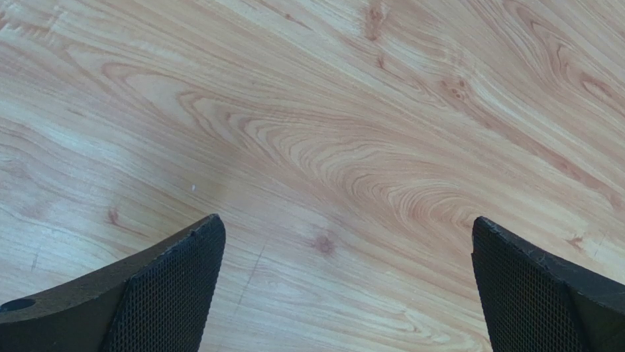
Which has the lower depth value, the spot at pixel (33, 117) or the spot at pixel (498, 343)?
spot at pixel (498, 343)
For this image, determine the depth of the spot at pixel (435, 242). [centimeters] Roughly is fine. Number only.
33
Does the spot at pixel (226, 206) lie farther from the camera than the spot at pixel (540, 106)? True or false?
False
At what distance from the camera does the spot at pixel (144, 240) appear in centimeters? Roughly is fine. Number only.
26
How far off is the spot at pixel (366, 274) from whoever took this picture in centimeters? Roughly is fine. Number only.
31
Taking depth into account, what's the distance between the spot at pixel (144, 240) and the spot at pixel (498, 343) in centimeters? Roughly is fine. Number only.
21
